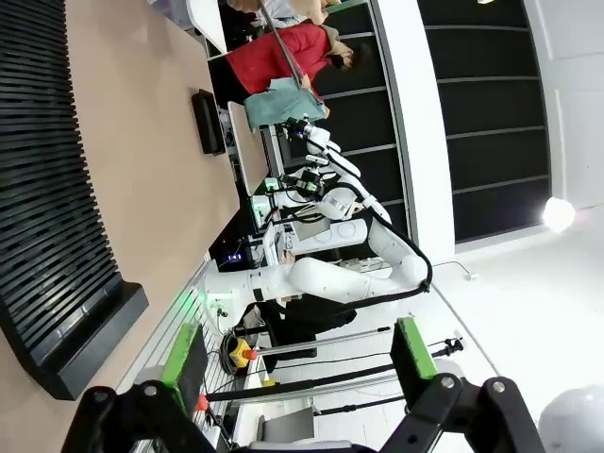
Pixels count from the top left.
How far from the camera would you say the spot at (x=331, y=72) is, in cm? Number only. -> 442.8
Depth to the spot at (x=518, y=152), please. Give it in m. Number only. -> 4.681
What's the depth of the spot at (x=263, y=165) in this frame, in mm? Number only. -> 2906
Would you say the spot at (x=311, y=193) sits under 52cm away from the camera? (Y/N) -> N
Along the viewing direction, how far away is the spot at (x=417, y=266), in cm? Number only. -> 102.6
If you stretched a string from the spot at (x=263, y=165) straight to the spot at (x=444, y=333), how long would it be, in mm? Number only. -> 2678
